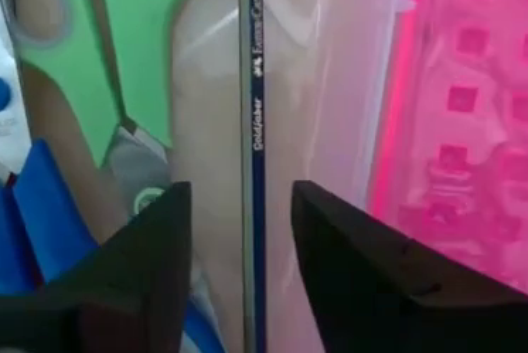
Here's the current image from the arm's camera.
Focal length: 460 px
| finger alignment to the blue-handled scissors at (17, 238) (metres) | 0.059 left, 0.017 down |
| end effector to the blue-handled scissors at (17, 238) axial (metres) | 0.008 |
